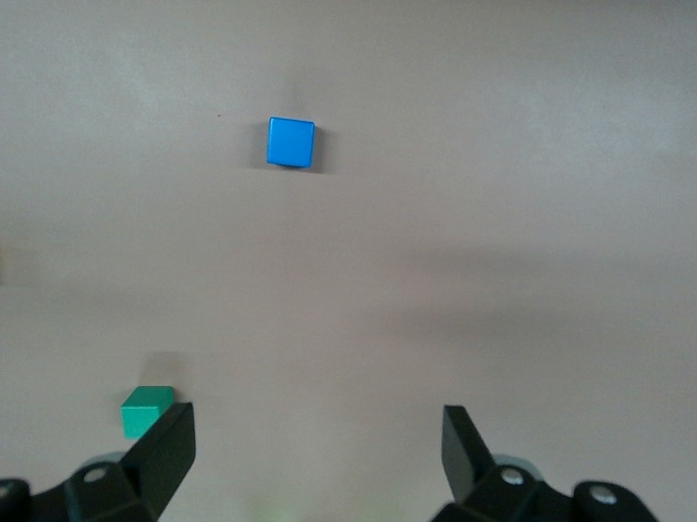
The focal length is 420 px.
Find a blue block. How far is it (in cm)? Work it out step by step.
Position in the image: (291, 136)
Endpoints: (287, 166), (292, 119)
Apparent size = √((292 - 287)² + (166 - 119)²) = 47 px
Real size ≈ 5.0 cm
Distance from the camera = focal length · real size / apparent size = 420 · 5.0 / 47 = 44.7 cm
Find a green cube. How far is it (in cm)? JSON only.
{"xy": [148, 401], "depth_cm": 54.5}
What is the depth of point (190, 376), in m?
0.580
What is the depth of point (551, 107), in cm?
51.9
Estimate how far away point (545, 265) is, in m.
0.570
